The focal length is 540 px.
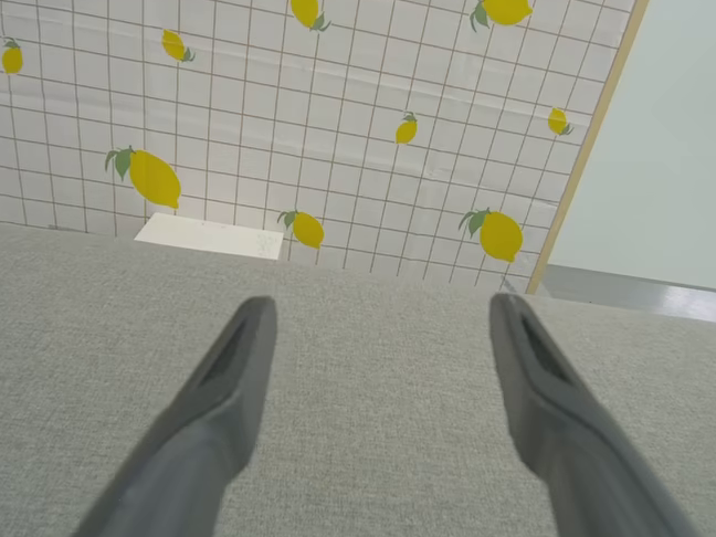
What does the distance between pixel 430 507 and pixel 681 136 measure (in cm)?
105.4

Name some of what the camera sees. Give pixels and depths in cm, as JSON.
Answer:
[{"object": "lemon-patterned tiled panel", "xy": [154, 62], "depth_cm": 78.1}]

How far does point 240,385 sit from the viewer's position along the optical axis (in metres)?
0.08

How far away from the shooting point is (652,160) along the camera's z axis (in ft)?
3.44

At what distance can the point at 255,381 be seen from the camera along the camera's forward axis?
0.09 metres

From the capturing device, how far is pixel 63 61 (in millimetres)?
776

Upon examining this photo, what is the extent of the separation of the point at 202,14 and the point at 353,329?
1.995 feet

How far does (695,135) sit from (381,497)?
1.08 m

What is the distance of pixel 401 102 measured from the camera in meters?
0.82

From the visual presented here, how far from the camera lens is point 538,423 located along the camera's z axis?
0.257 ft

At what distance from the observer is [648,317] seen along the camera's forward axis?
45.8 centimetres

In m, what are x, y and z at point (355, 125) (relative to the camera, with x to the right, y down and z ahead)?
(-0.006, -0.223, 0.836)

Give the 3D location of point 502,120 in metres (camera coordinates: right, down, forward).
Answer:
(0.223, -0.231, 0.838)

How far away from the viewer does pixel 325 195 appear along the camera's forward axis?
2.931 feet

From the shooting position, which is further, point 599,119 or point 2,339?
point 599,119

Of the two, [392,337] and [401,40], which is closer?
[392,337]

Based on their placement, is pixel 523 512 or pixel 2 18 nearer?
pixel 523 512

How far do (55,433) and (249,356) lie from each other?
19.1cm
